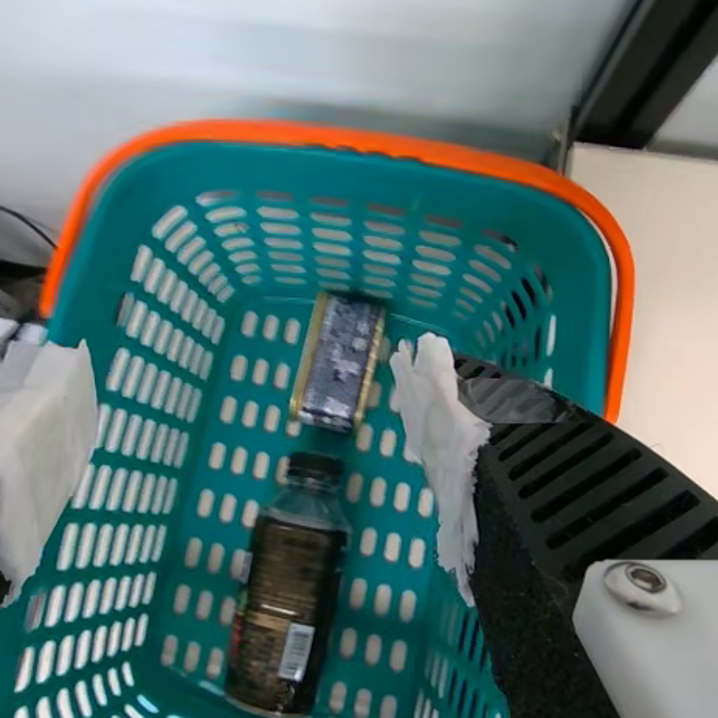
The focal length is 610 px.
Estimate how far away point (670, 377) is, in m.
0.319
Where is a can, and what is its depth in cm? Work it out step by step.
Location: (341, 362)
Endpoints: (321, 426), (354, 295)
Span in pixels = √((354 - 321)² + (426 - 295)²) = 135 px
True span ≈ 9.9 cm
Depth = focal length × true span / span in pixels = 610 × 9.9 / 135 = 44.7 cm
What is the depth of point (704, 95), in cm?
36.1
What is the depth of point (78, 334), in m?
0.311
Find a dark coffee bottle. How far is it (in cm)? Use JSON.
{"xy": [290, 596], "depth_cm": 38.3}
